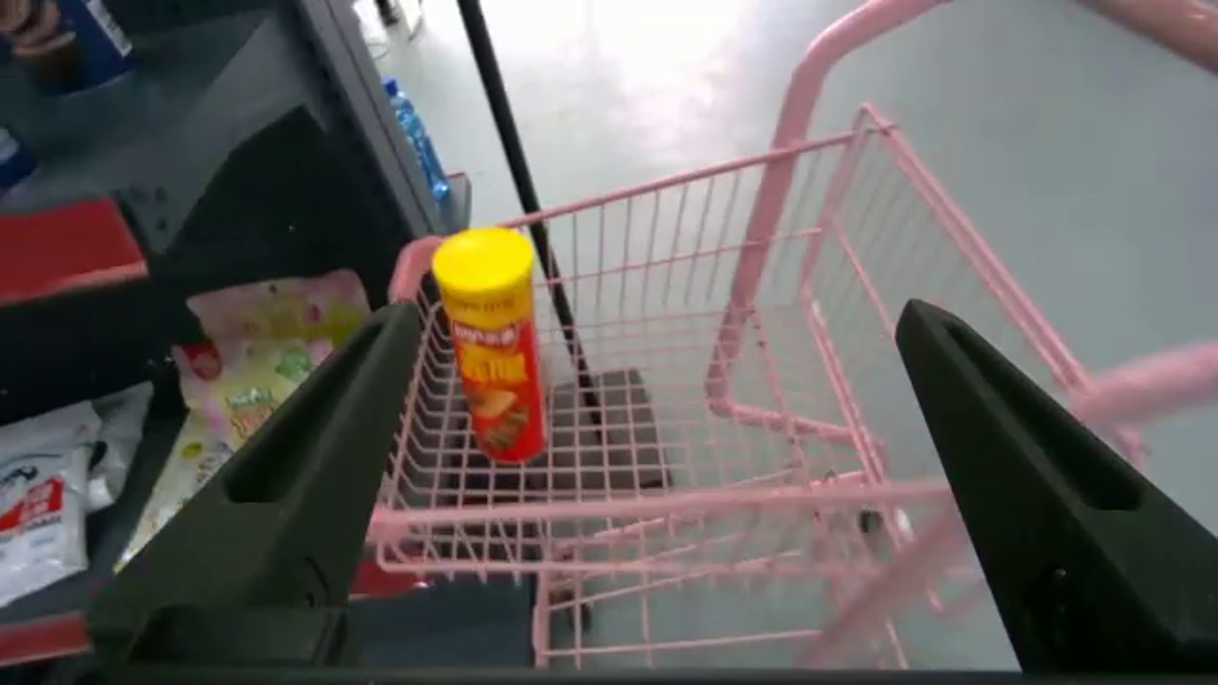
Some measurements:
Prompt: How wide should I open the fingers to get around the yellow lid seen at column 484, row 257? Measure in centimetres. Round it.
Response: 7 centimeters

